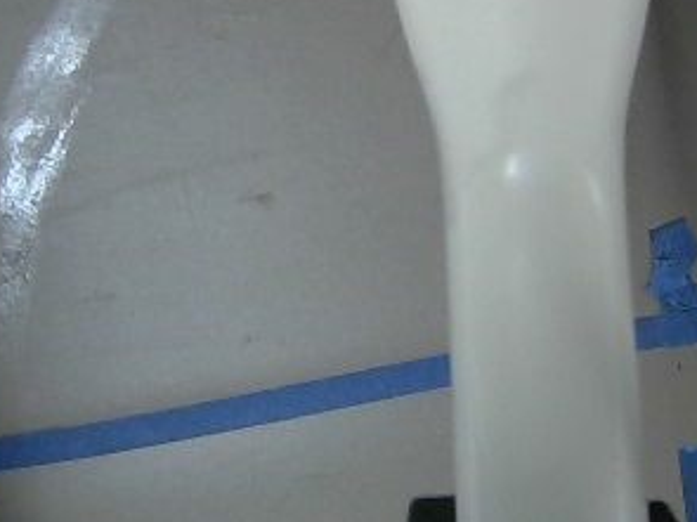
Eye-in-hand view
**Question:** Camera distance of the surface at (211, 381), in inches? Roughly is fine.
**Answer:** approximately 12 in

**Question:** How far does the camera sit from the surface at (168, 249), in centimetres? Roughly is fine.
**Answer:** approximately 30 cm

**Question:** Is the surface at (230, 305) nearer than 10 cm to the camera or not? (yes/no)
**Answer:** no

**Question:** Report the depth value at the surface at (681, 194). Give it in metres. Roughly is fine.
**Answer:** approximately 0.29 m

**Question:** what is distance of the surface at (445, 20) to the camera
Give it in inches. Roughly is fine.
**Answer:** approximately 5 in

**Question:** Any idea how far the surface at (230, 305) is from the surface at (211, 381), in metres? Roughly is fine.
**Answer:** approximately 0.02 m

